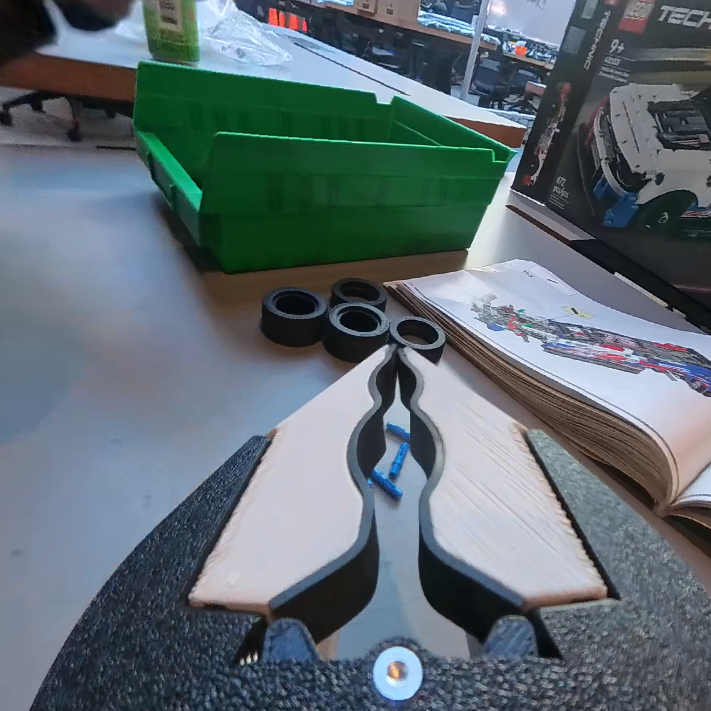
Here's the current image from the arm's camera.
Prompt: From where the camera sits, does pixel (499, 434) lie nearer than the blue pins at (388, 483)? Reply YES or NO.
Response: YES.

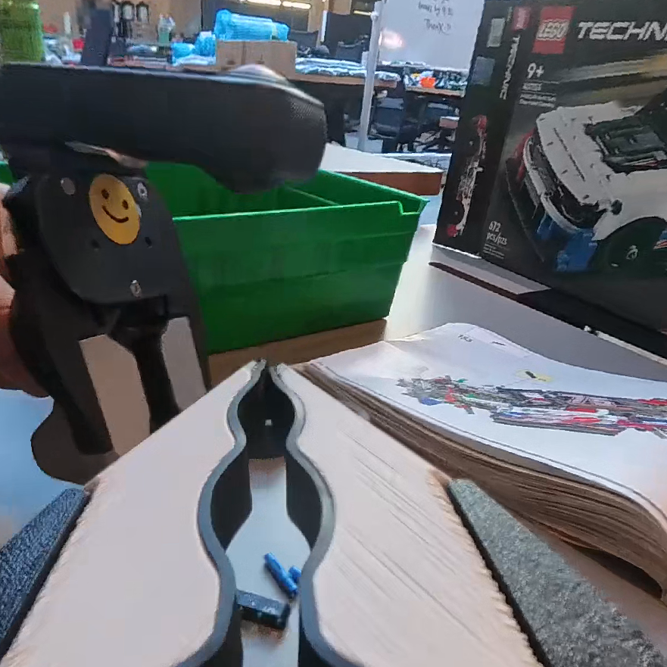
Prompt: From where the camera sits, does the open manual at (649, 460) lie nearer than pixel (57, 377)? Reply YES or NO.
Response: NO.

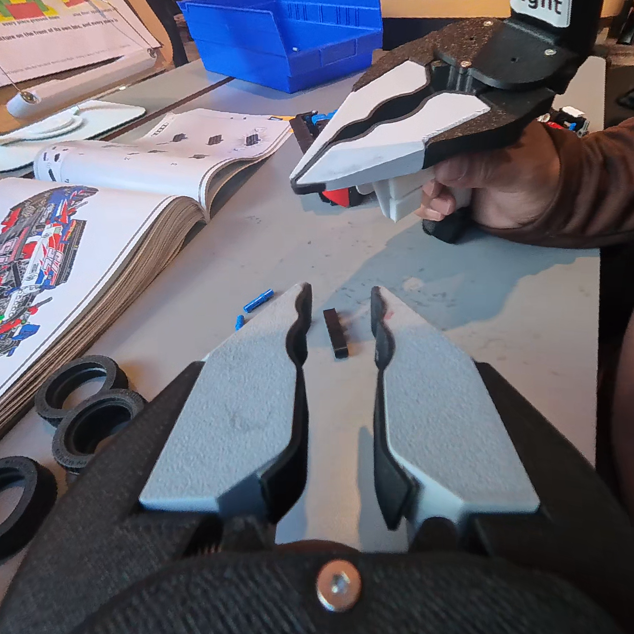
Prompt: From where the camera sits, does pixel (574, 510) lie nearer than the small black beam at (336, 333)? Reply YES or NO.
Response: YES.

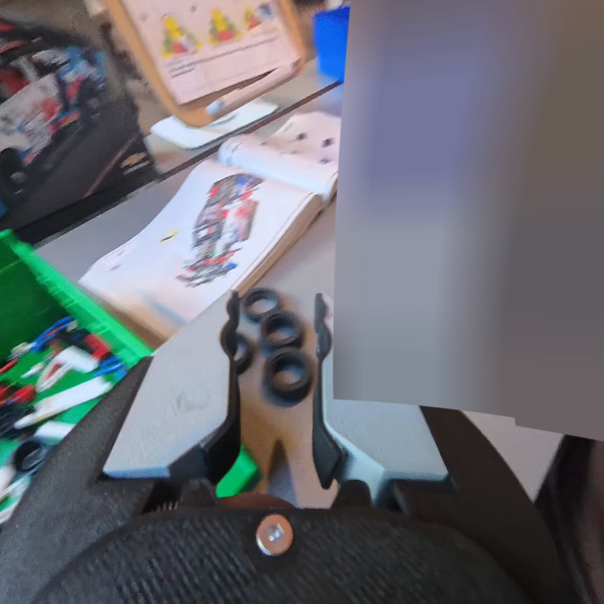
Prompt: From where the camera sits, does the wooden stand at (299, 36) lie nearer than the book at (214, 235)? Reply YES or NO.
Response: NO.

